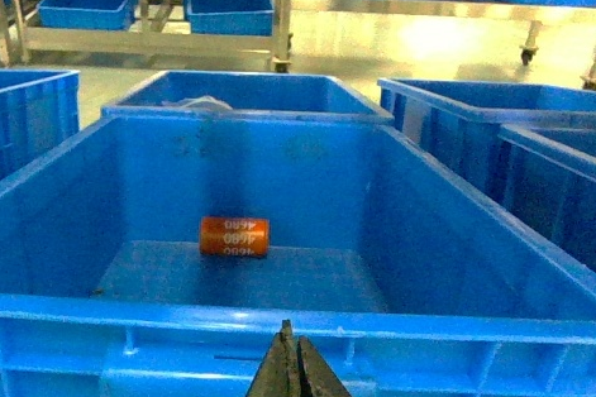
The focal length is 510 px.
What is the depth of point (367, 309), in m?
0.506
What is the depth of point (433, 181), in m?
0.400
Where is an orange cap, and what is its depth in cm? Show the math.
Pixel: (233, 237)
Opposite edges: (200, 237), (268, 237)
Size in pixels = 268 - 200 = 68 px
Physical size ≈ 7.7 cm
Depth = focal length × physical size / size in pixels = 510 × 7.7 / 68 = 57.8 cm
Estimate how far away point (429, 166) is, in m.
0.409
